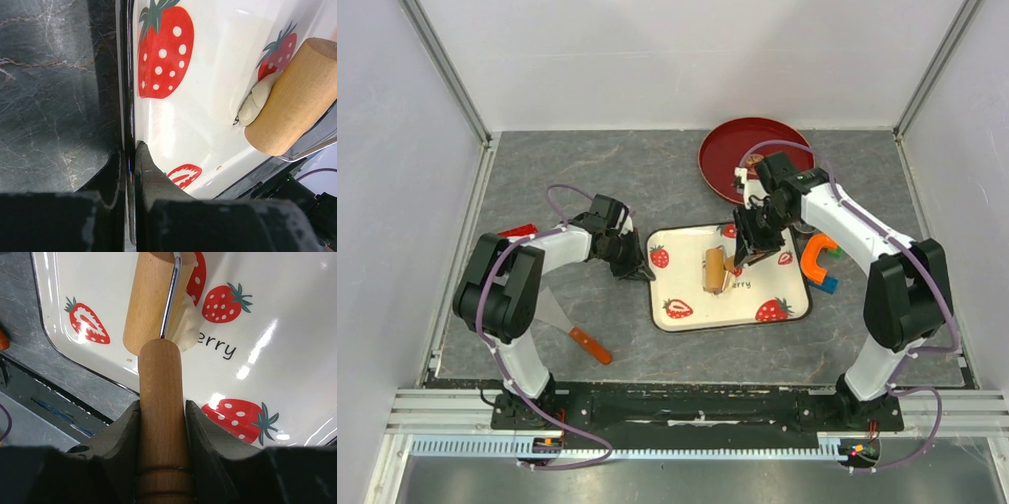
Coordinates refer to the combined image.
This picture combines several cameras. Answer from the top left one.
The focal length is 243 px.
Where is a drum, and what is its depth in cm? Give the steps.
Position in the image: (299, 98)
Opposite edges: (279, 76), (322, 114)
Size in the image = √((322 - 279)² + (114 - 76)²) = 57 px
Physical size ≈ 4.3 cm
Depth = focal length · physical size / size in the image = 243 · 4.3 / 57 = 18.3 cm
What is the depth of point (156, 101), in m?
0.147
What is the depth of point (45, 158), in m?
0.122
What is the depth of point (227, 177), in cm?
31.1
